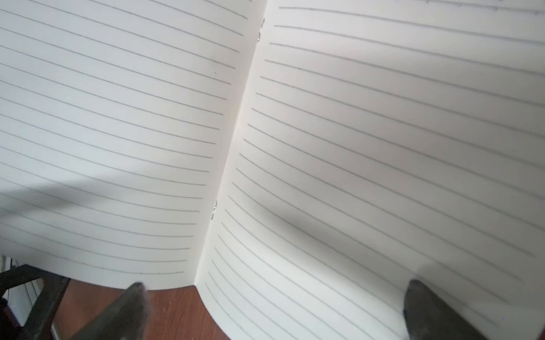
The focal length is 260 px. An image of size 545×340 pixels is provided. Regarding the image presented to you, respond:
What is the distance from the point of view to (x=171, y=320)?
0.199 meters

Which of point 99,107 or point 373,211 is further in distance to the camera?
point 99,107

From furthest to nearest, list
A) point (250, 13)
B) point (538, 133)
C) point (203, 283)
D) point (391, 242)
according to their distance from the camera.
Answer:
1. point (203, 283)
2. point (250, 13)
3. point (391, 242)
4. point (538, 133)

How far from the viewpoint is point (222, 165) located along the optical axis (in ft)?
0.495

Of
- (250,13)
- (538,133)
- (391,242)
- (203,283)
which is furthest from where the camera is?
(203,283)

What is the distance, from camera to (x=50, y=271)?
16.5 cm

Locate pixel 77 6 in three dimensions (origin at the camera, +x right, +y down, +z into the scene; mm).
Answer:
(-95, -75, 123)

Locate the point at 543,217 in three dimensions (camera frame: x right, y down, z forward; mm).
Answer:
(82, 13, 77)

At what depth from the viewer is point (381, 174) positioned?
4.02 inches

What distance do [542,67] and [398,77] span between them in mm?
40

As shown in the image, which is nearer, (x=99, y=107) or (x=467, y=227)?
(x=467, y=227)

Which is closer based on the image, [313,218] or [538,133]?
[538,133]

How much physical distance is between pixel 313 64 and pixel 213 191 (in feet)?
0.291

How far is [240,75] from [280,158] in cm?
4.7

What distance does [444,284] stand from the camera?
93 millimetres

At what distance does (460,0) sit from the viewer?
3.22 inches

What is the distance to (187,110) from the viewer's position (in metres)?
0.136

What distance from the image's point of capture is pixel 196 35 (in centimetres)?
12.6

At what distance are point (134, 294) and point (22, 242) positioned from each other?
0.120m

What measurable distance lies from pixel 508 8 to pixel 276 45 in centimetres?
8.7

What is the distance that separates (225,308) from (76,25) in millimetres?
163

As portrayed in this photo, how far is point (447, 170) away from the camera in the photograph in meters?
0.090

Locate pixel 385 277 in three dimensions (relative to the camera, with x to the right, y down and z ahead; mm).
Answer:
(45, 40, 104)
